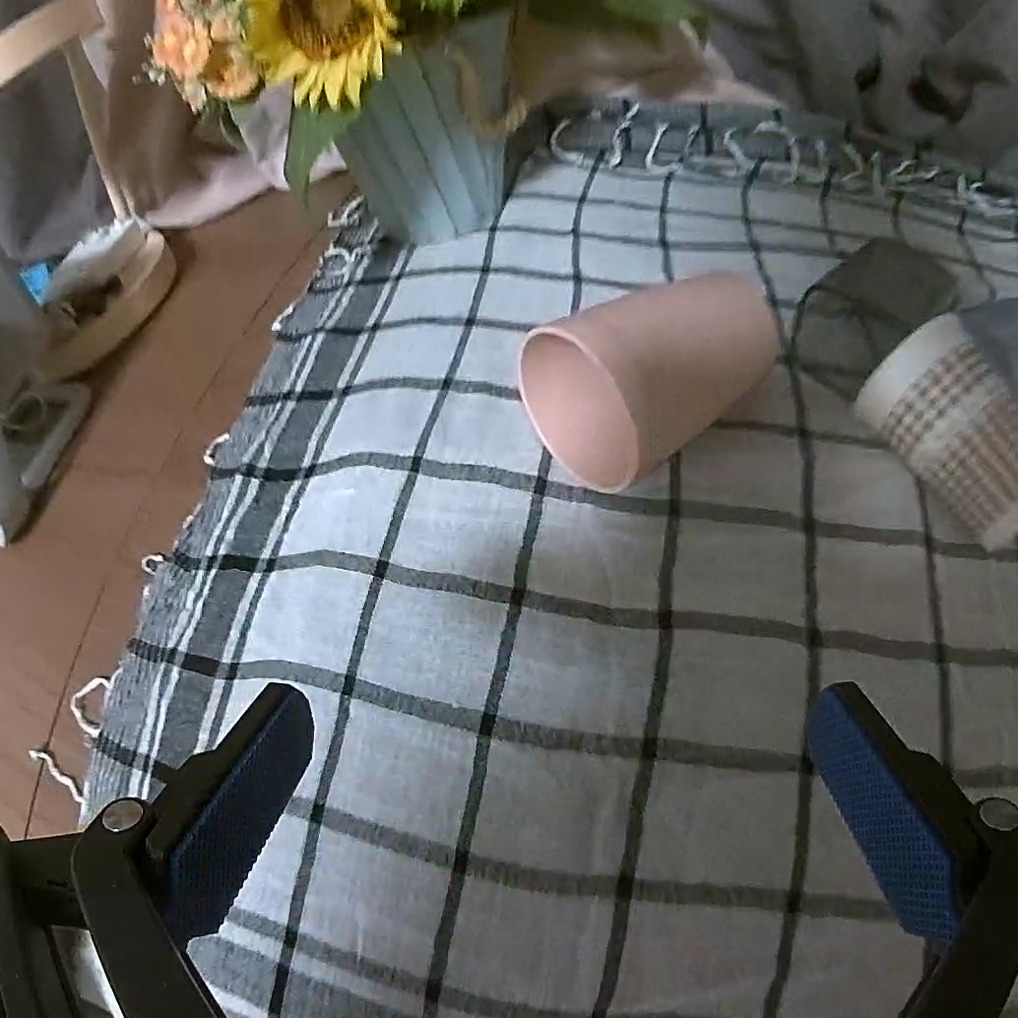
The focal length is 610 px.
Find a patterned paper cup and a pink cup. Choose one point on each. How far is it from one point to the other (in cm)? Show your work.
Patterned paper cup: at (936, 400), depth ≈ 21.3 cm
Pink cup: at (618, 382), depth ≈ 20.5 cm
Gap across the image ≈ 13.6 cm
Depth gap = 21.3 - 20.5 = 0.8 cm
Distance = √(gap across the image² + depth gap²) = √(13.6² + 0.8²) = 13.6 cm
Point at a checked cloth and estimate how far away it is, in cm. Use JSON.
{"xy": [558, 875], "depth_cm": 18.1}
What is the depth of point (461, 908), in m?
0.176
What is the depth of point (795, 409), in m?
0.280
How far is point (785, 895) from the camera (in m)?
0.168
